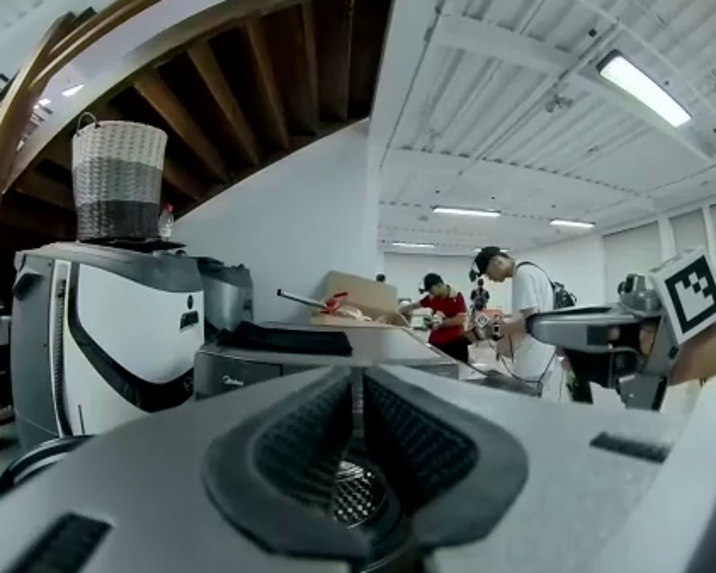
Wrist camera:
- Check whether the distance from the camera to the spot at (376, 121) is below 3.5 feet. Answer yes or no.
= no
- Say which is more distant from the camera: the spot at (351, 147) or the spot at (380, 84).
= spot at (351, 147)
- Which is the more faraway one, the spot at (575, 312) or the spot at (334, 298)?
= spot at (334, 298)
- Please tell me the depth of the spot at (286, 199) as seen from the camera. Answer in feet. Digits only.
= 6.3
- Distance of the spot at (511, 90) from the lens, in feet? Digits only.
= 5.2
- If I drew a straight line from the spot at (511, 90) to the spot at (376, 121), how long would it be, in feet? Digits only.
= 4.0
